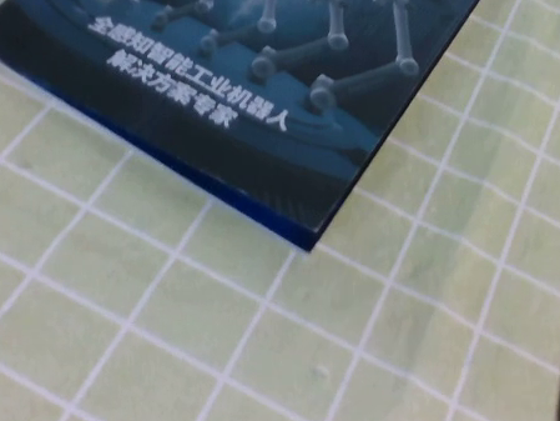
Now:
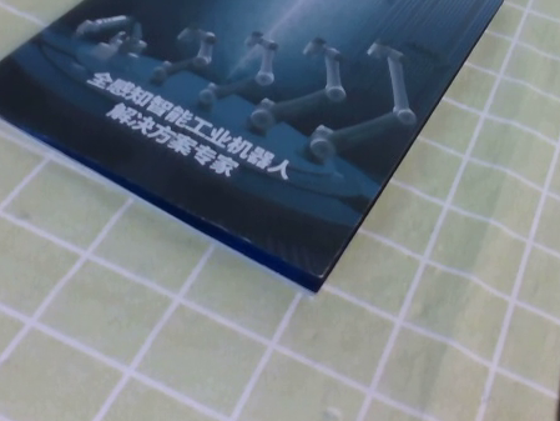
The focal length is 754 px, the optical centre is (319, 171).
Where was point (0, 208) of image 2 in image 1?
[2, 156]
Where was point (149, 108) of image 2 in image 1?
[149, 55]
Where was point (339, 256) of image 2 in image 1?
[335, 217]
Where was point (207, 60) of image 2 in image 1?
[209, 5]
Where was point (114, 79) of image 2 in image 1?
[115, 24]
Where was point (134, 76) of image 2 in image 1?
[135, 22]
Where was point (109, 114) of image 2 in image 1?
[109, 61]
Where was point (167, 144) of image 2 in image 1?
[167, 93]
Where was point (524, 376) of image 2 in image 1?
[506, 339]
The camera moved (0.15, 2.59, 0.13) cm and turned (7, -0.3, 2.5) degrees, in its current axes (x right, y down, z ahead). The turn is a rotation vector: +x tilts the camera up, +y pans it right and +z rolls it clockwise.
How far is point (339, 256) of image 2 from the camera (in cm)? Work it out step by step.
In image 1: (335, 217)
Lens distortion: small
With the camera's turn undone = (335, 217) rotated by (-7, 0.3, -2.5) degrees = (343, 310)
Shift in y = 310 - 256 = 54 px
Pixels from centre = 310 - 171 = 139 px
Depth = (focal length * move down - pixels from centre * move ahead) / shift = (754 * 2.59 - 139 * 0.13) / 54 = (1952.86 - 18.07) / 54 = 1934.79 / 54 = 35.8 cm
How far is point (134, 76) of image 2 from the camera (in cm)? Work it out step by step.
In image 1: (135, 22)
Lens distortion: small
With the camera's turn undone = (135, 22) rotated by (-7, 0.3, -2.5) degrees = (138, 124)
Shift in y = 124 - 76 = 48 px
Pixels from centre = 124 - 171 = -47 px
Depth = (focal length * move down - pixels from centre * move ahead) / shift = (754 * 2.59 - (-47) * 0.13) / 48 = (1952.86 - (-6.11)) / 48 = 1958.97 / 48 = 40.8 cm
